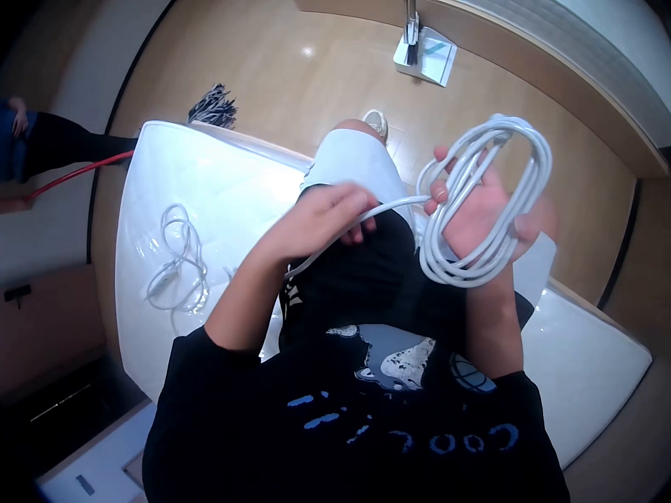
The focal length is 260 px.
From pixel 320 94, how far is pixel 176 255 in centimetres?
82.8

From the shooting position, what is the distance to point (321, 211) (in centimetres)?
27.2

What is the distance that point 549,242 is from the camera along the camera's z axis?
0.331 metres

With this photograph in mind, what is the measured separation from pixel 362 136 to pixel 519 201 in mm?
285

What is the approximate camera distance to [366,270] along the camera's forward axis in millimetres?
390

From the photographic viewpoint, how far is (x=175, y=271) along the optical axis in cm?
62.5

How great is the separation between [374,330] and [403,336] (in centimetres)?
4.0

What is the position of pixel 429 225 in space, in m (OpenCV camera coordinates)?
(0.093, -0.026, 0.243)

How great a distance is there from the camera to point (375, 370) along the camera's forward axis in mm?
287

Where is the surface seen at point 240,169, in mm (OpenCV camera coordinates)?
(-218, -184, 540)

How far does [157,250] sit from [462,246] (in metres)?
0.760

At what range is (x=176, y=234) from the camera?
0.597 metres

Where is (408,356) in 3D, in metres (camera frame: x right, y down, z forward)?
(0.093, 0.135, 0.304)

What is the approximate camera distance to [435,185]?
0.232 meters

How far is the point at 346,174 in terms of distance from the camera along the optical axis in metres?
0.387

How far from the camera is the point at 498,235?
0.760 feet
